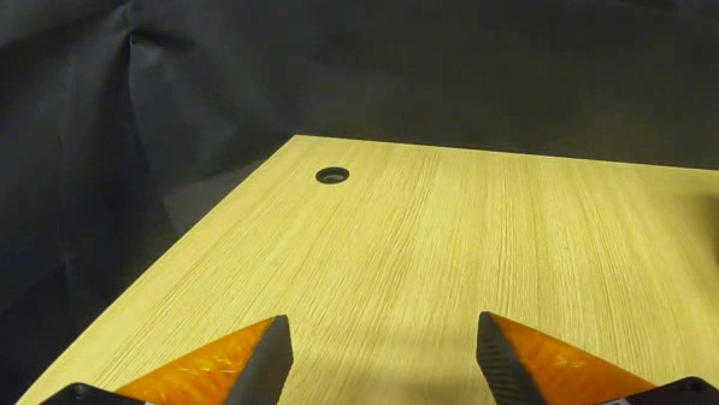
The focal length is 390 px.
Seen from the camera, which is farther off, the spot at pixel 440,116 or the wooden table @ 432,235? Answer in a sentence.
Given the spot at pixel 440,116 and the wooden table @ 432,235, the farther one from the lens is the spot at pixel 440,116.
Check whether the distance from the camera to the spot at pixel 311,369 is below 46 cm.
Yep
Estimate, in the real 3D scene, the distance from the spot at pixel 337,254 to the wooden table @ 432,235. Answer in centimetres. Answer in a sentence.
The Euclidean distance from the spot at pixel 337,254 to the wooden table @ 432,235 measures 10.7 cm.
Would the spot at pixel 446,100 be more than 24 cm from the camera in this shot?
Yep
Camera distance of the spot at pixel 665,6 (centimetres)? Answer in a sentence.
The estimated depth of the spot at pixel 665,6 from the camera is 31.2 cm.
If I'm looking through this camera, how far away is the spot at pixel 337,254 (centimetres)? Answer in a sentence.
The image puts the spot at pixel 337,254 at a depth of 40.5 cm.
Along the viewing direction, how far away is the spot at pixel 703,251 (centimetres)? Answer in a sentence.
The estimated depth of the spot at pixel 703,251 from the camera is 33.4 cm.
